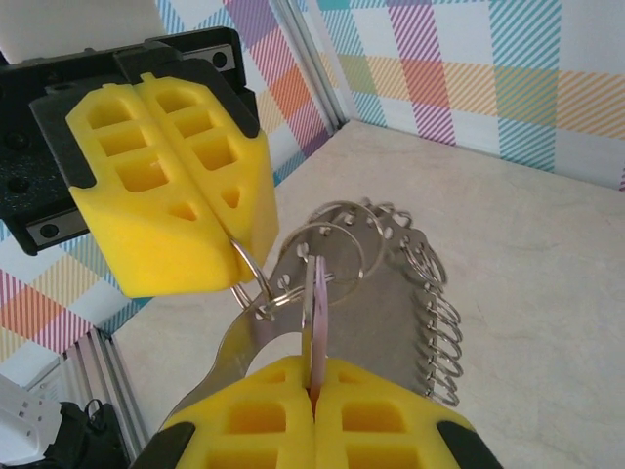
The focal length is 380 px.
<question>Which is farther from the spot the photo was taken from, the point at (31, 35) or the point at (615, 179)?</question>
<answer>the point at (615, 179)</answer>
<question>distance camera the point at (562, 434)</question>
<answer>about 0.378 meters</answer>
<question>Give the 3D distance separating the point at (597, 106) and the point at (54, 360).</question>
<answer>about 1.025 meters</answer>
